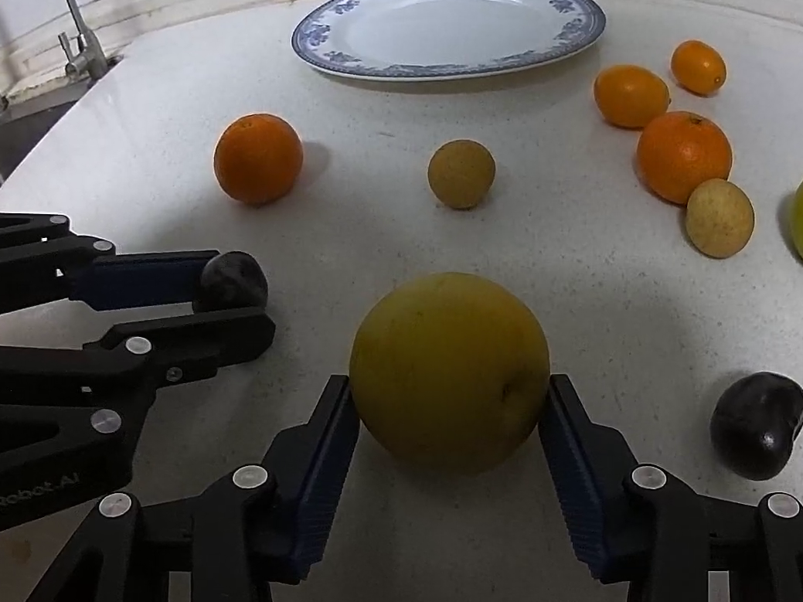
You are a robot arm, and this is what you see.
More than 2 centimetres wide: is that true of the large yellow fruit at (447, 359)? yes
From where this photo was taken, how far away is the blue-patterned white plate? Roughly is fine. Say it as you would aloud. thirty-one centimetres
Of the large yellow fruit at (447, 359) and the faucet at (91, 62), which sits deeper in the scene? the faucet
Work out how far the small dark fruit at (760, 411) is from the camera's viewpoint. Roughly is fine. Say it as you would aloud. ten centimetres
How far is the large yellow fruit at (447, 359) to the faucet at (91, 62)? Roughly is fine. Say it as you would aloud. fifty-two centimetres
